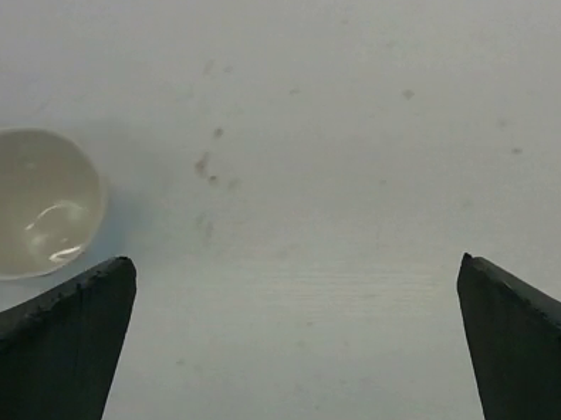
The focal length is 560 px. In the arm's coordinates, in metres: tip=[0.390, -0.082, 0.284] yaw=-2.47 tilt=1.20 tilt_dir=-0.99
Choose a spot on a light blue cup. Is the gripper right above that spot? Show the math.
Light blue cup: pixel (17, 210)
Going straight down, the gripper lands at: (218, 359)
Error right in the image ≈ -0.120 m
Error up in the image ≈ 0.070 m
Image right, in the arm's axes = (cos(yaw), sin(yaw)) = (cos(-2.47), sin(-2.47)) = (-0.783, -0.622)
Image up, in the arm's axes = (-sin(yaw), cos(yaw)) = (0.622, -0.783)
Move = error right · image right + error up · image up = -0.120 · (-0.783, -0.622) + 0.070 · (0.622, -0.783) = (0.138, 0.020) m
Target = tip + move = (0.390, -0.082) + (0.138, 0.020) = (0.528, -0.062) m
Distance to move = √(0.138² + 0.020²) = 0.139 m
Lined up (within 0.02 m)? 0.139 ≥ 0.02, so no
